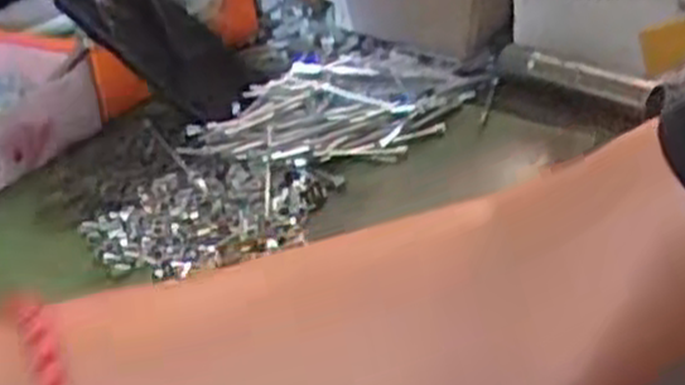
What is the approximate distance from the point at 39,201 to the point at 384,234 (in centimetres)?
29.5

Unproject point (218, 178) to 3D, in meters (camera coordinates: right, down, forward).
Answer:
(-0.077, -0.009, 0.584)

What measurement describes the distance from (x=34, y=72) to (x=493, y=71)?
0.33 m

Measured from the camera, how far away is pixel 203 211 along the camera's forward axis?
559mm

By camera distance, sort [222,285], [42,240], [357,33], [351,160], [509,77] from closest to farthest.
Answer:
[222,285] < [42,240] < [351,160] < [509,77] < [357,33]

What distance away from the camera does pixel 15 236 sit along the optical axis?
1.769ft

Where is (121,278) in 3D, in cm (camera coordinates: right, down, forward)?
(-12.4, 4.8, 52.0)

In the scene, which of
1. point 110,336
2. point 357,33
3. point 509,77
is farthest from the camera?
point 357,33

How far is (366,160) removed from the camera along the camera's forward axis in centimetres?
60.3

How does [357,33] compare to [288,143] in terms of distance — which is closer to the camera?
[288,143]

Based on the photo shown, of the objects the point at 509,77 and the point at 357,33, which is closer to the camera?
the point at 509,77

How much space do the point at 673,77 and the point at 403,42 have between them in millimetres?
198

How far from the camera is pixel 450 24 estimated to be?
71.1 centimetres

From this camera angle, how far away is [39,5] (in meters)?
0.76

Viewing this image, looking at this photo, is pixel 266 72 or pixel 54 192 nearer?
pixel 54 192

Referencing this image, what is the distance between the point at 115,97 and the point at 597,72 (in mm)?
334

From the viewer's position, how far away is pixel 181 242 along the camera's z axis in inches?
20.99

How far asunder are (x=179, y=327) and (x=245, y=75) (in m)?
0.45

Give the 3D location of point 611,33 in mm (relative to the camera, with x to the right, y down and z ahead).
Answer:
(185, -109, 654)

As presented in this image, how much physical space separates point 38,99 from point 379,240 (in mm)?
347

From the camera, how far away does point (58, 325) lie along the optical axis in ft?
0.90

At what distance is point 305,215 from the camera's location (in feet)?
1.84

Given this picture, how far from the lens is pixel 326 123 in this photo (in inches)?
24.37
